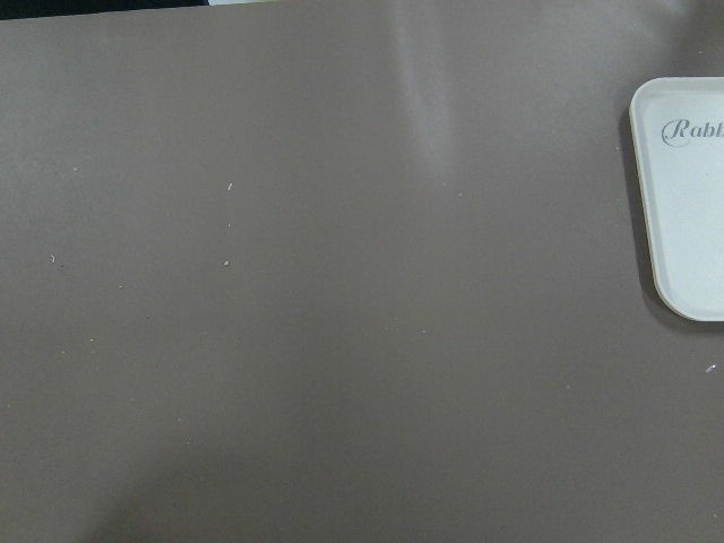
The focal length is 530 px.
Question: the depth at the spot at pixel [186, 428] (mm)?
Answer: 414 mm

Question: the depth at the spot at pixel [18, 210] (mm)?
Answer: 474 mm

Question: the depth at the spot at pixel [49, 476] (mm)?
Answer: 408 mm

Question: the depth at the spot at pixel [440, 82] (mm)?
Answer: 491 mm

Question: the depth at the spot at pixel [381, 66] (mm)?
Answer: 498 mm

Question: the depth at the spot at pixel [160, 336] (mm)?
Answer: 436 mm

